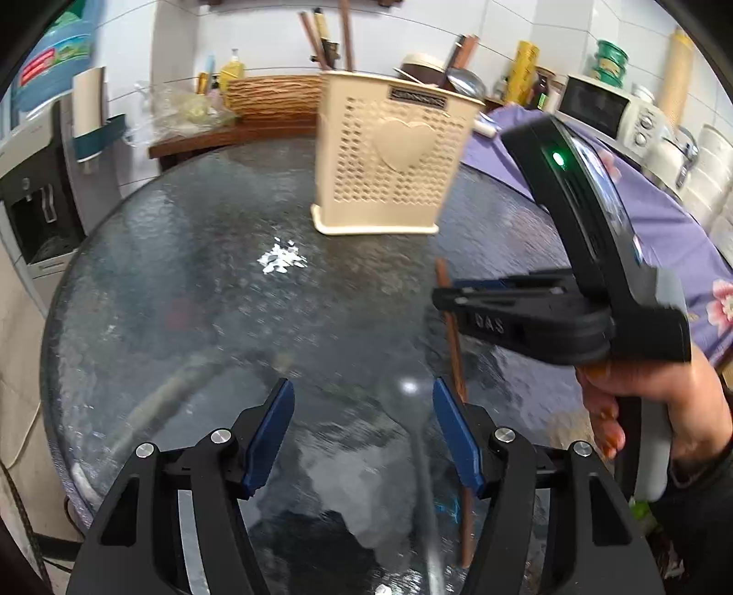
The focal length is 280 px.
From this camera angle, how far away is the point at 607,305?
0.247ft

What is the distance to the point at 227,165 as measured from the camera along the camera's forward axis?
382 millimetres

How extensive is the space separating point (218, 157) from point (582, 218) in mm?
546

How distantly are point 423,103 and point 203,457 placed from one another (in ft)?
0.856

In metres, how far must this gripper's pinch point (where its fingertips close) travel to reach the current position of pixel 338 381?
0.040

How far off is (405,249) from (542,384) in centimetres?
17.7

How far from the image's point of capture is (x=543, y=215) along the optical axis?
44.4cm

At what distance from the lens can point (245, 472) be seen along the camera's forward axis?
0.064m

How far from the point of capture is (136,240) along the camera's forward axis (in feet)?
0.751

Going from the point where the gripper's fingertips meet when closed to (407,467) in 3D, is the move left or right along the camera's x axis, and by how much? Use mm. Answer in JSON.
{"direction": "right", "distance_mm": 23}

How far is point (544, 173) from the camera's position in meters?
0.084

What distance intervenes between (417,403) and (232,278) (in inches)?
6.68

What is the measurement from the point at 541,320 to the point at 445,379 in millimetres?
96

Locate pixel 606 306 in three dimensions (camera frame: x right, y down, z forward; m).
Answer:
(0.088, 0.000, 0.075)

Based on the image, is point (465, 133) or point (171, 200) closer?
point (465, 133)

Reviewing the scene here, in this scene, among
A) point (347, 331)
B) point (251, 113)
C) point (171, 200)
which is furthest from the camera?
point (251, 113)

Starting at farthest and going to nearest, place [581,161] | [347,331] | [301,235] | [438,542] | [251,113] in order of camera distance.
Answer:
[251,113] → [301,235] → [347,331] → [438,542] → [581,161]

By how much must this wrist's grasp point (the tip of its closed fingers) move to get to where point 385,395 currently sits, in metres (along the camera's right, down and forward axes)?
(0.012, 0.018, 0.033)

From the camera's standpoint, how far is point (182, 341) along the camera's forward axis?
0.537 feet

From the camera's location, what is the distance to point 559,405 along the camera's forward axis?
6.69 inches

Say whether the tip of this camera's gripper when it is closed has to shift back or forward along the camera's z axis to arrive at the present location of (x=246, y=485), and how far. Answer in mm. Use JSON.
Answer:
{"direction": "back", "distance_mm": 70}

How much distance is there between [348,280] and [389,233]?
0.089 metres

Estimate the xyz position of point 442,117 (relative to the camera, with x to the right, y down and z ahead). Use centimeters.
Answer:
(6.6, -16.5, 19.6)

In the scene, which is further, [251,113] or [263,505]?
[251,113]

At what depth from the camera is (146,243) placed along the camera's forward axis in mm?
228

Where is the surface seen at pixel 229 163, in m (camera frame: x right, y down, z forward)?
(-0.233, -0.246, 0.391)

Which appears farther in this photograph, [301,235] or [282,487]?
[301,235]
